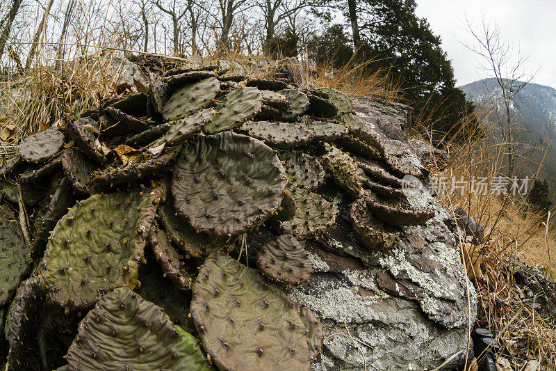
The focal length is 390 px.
> distance camera the dead leaf at [472, 261]
1. 141 cm
2. 71 cm
3. 279 cm
2
